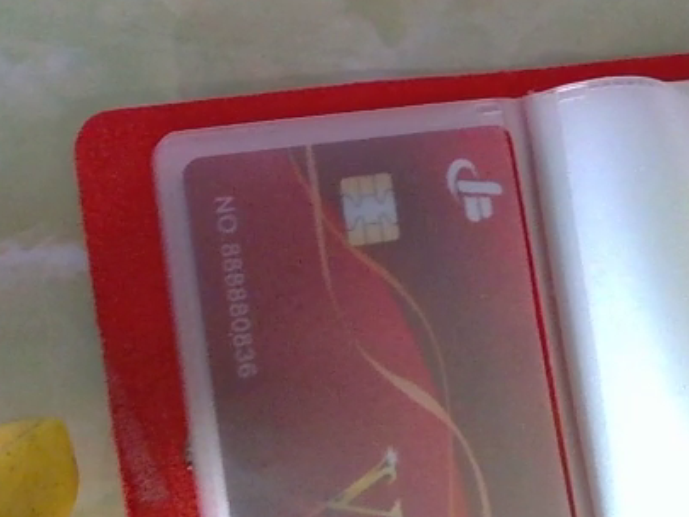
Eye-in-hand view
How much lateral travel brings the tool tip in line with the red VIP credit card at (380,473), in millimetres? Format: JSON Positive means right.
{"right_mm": -4}
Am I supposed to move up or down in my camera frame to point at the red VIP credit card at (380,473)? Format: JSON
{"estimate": "down"}
